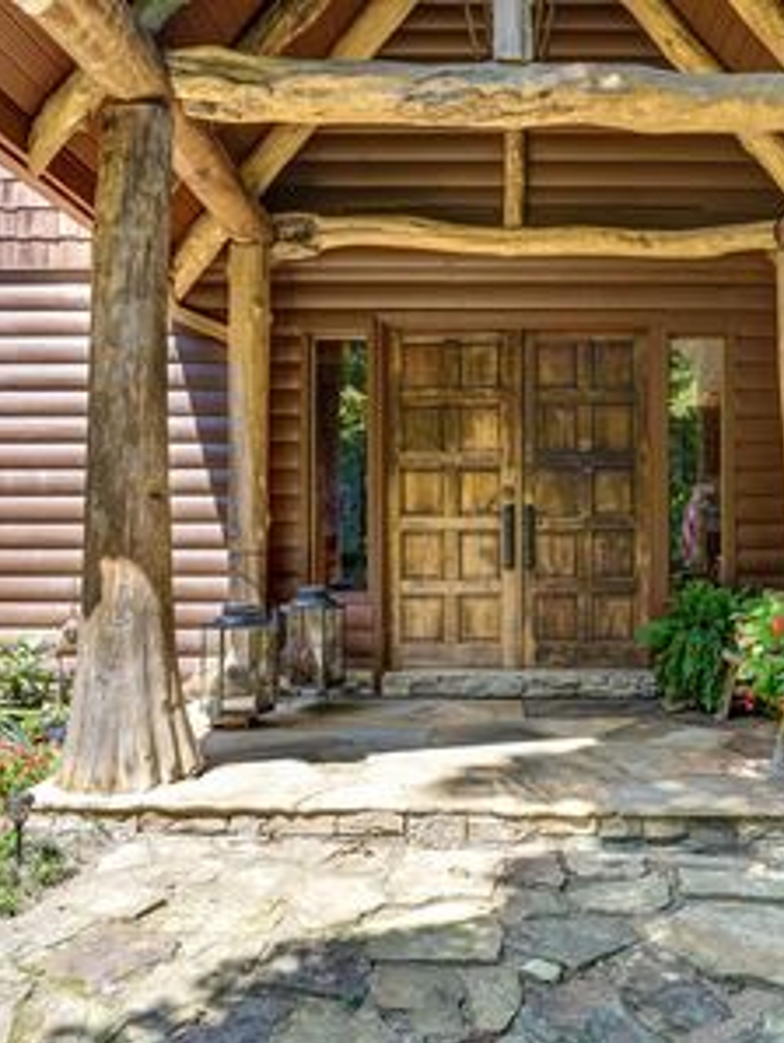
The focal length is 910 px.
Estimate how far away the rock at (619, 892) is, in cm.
301.6
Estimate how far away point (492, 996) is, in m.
2.393
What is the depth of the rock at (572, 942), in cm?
271.7
